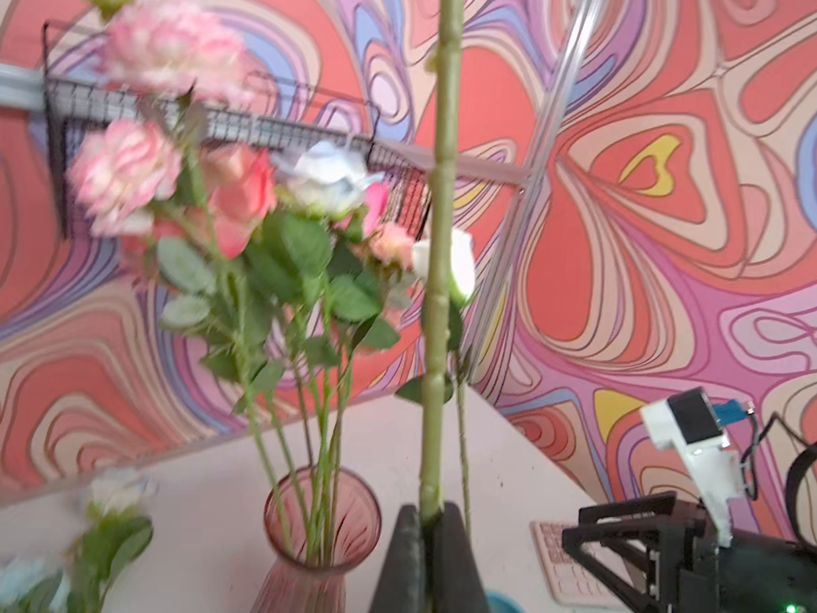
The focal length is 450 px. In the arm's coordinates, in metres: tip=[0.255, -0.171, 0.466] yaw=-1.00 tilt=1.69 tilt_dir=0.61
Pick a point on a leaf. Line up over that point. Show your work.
Leaf: at (184, 267)
Where the gripper would land: (418, 534)
Offset right in the image ~ -0.146 m
Offset up in the image ~ 0.210 m
Image right, in the arm's axes = (cos(yaw), sin(yaw)) = (cos(-1.00), sin(-1.00)) = (0.540, -0.841)
Image up, in the arm's axes = (-sin(yaw), cos(yaw)) = (0.841, 0.540)
Move = offset right * image right + offset up * image up = -0.146 * (0.540, -0.841) + 0.210 * (0.841, 0.540) = (0.098, 0.236) m
New position = tip + move = (0.255, -0.171) + (0.098, 0.236) = (0.353, 0.065) m
Distance to move = sqrt(0.098**2 + 0.236**2) = 0.256 m
Lined up before moving (within 0.02 m)? 0.256 >= 0.02, so no
